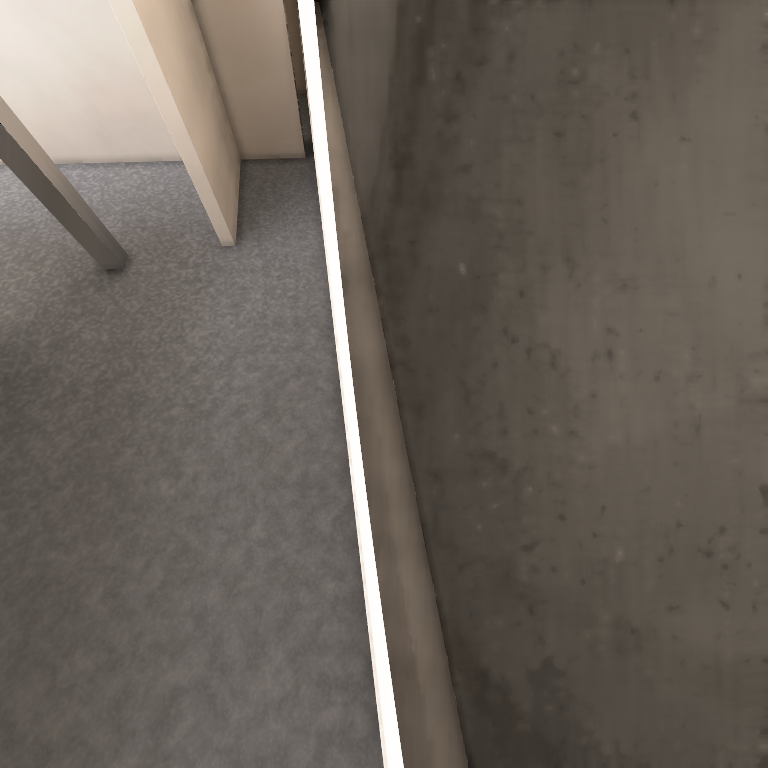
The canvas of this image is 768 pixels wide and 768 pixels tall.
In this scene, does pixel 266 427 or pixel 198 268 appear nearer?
pixel 266 427

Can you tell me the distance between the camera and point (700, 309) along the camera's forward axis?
0.09m

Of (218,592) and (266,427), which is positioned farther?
(266,427)

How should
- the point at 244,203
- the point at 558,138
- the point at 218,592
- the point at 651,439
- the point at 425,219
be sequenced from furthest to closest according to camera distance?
the point at 244,203 → the point at 218,592 → the point at 425,219 → the point at 558,138 → the point at 651,439

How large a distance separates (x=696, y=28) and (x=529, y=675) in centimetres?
31.6

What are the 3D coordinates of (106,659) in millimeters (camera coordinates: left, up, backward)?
(594, -590, -687)

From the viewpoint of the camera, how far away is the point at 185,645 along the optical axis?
705mm

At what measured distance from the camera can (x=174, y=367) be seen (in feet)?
3.30

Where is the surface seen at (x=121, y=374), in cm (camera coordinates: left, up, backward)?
(80.5, 2.9, -98.3)

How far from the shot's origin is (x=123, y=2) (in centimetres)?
69.2

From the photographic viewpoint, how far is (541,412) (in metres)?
0.17

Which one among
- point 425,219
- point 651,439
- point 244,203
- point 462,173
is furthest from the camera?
point 244,203

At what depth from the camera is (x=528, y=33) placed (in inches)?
5.68

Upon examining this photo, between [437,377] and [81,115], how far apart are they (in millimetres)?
1900

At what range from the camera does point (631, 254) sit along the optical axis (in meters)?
0.11

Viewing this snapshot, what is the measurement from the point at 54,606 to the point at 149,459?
0.35 m

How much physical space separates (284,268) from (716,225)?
1.29 meters

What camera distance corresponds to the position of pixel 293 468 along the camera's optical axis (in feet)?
2.92

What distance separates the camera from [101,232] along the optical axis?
1.07 metres

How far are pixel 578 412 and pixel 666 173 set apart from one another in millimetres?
88

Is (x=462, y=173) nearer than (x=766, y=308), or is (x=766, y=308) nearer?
(x=766, y=308)

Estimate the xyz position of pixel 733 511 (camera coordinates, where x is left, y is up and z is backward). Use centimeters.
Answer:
(-9.5, -3.5, -8.7)

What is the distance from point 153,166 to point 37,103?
1.224 ft
